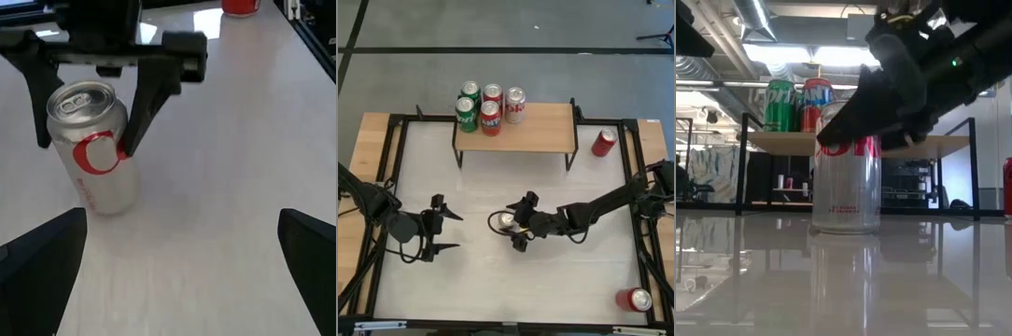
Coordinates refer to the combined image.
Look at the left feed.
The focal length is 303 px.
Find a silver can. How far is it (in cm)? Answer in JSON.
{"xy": [92, 144], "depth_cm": 22.3}
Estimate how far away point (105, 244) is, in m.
0.292
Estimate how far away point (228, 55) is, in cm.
47.0
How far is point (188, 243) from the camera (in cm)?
28.4
